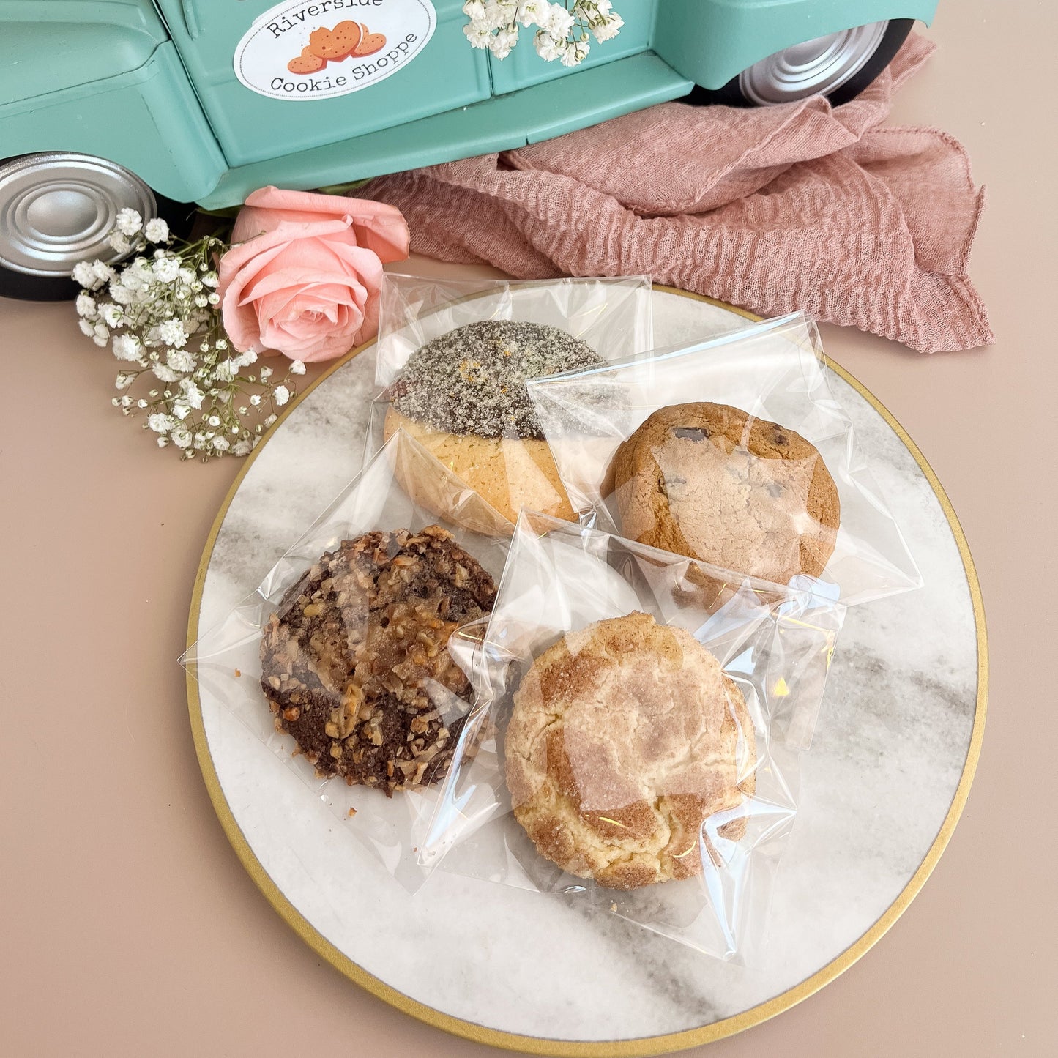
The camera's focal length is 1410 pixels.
* **longest extent of the white flower cluster at (168, 345):** 9.8 cm
* **gripper opening for the chocolate cookie with nuts at (375, 657):** 8.2 cm
* **true width of the snickerdoodle cookie at (629, 753):** 8.5 cm
* **depth at the crinkled pink cloth:** 56.9 cm
